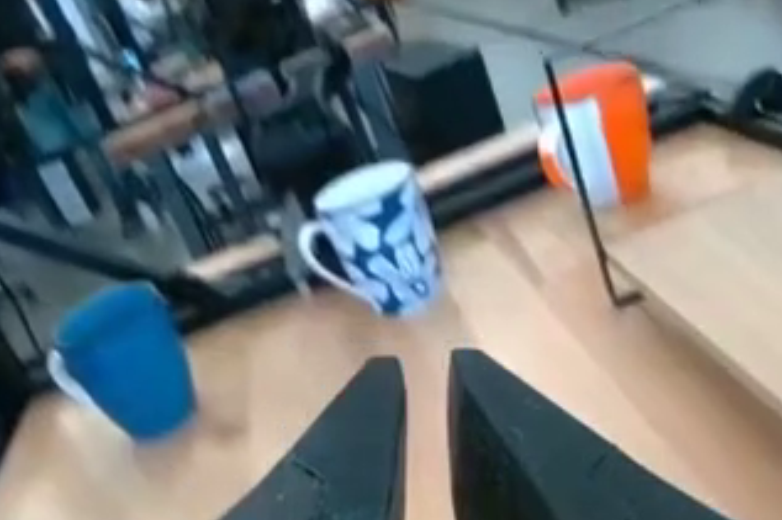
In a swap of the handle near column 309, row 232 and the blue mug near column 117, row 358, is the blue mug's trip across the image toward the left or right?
right
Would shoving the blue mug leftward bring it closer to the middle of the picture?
no
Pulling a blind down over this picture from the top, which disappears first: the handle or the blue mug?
the handle
